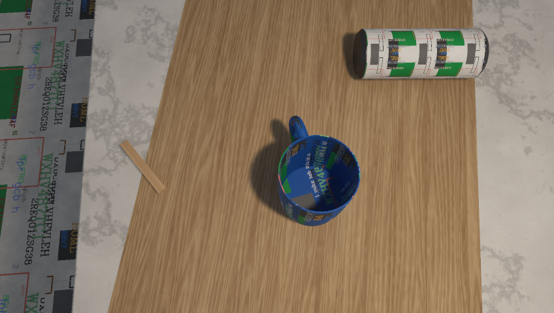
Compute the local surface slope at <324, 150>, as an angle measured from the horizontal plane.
88 deg

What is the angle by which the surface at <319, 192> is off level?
0 deg

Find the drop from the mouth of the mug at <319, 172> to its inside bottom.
0.071 meters

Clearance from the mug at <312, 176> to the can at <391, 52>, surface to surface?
0.094 meters

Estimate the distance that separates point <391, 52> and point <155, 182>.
0.275 meters

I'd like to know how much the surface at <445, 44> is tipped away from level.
11 deg

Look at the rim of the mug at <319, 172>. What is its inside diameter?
0.069 meters

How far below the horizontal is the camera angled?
69 deg

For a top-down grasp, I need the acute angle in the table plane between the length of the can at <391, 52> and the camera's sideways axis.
1 deg

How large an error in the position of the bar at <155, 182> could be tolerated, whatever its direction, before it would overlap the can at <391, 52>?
0.234 meters

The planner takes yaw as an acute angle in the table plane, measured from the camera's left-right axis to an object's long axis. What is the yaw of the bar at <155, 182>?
49 deg

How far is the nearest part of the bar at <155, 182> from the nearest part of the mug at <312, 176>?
0.114 meters

